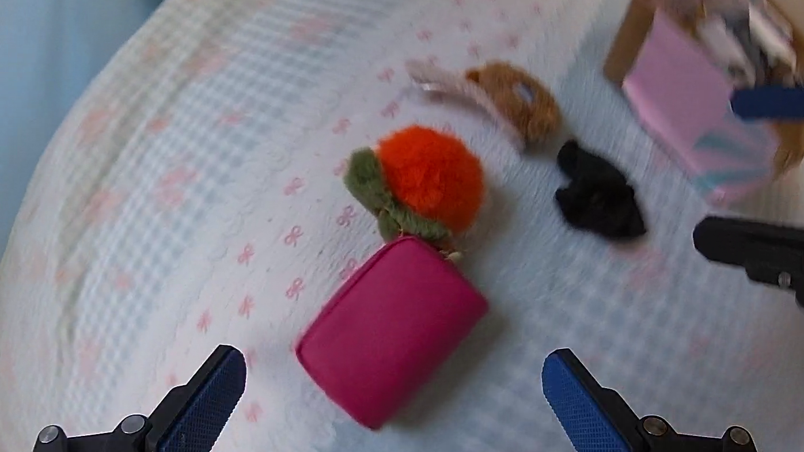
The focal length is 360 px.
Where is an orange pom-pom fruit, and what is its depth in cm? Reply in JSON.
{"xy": [431, 171], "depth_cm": 18.1}
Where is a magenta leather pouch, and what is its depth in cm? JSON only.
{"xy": [399, 316], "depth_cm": 16.9}
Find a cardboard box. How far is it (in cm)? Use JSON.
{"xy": [675, 87], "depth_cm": 18.6}
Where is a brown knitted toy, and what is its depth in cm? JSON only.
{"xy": [524, 101], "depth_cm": 20.4}
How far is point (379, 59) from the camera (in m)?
0.258
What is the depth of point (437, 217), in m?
0.188
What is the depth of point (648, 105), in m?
0.220
